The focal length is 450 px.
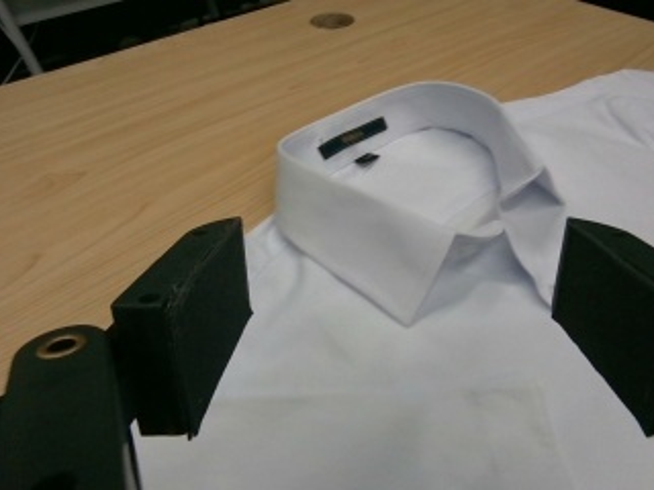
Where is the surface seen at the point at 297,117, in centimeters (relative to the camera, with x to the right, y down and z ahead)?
(-2.3, -10.1, 35.4)

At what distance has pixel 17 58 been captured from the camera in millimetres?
1852

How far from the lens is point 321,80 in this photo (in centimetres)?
39.4

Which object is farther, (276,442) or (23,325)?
(23,325)

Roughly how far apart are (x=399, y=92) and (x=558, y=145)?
117 millimetres

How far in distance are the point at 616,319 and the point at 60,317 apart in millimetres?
247

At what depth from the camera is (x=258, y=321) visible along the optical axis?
22.2cm

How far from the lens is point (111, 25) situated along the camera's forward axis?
6.840ft

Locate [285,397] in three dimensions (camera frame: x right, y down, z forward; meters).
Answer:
(-0.018, 0.066, 0.195)

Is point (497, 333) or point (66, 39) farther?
point (66, 39)

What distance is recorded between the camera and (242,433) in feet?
0.61

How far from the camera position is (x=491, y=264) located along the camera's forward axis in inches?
8.97

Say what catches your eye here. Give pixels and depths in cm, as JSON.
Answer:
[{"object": "small dark collar label", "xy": [354, 135], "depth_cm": 30.1}]

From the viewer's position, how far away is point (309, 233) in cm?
24.0

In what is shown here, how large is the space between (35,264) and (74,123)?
0.15 m

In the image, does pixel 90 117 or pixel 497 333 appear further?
pixel 90 117

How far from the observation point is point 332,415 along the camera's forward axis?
18.7 cm

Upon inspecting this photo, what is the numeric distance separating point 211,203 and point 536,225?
0.20m
